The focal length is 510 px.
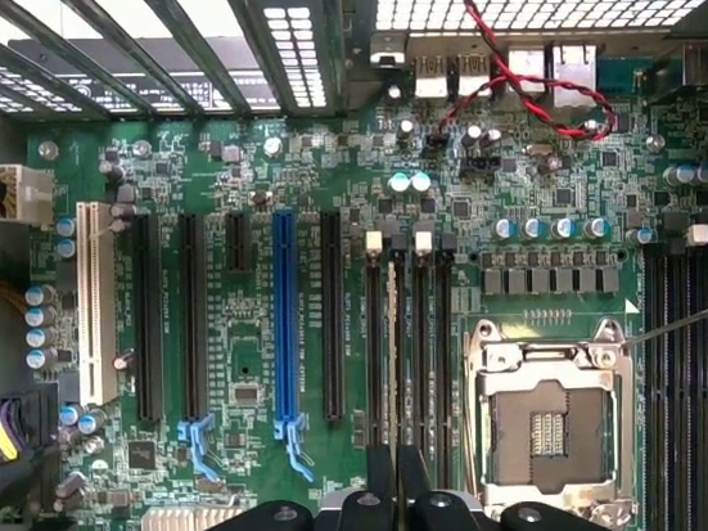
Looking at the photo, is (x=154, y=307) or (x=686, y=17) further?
(x=154, y=307)

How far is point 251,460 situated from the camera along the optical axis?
0.23 m

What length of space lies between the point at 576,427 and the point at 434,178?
0.13 metres

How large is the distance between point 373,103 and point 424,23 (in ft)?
0.16

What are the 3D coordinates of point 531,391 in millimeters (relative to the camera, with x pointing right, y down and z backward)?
(79, 56, -224)

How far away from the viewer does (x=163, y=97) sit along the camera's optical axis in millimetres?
226

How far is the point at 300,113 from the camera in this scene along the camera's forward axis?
223mm

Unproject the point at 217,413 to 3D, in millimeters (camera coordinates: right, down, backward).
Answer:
(-61, 66, -226)

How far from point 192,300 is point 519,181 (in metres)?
0.15

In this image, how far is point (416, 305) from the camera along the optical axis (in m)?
0.23

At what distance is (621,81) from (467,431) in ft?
0.55

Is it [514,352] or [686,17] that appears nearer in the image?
[686,17]

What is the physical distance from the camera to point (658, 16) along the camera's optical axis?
0.590ft

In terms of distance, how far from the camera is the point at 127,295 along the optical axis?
0.741 feet

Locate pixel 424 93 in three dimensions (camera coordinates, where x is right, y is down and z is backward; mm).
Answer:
(29, -72, -211)

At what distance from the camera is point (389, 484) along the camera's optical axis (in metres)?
0.11

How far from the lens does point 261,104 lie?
221 millimetres

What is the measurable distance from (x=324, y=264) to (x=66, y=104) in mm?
125

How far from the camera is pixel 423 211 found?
0.742 ft

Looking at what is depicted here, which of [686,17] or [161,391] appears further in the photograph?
[161,391]

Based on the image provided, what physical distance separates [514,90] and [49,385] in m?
0.23
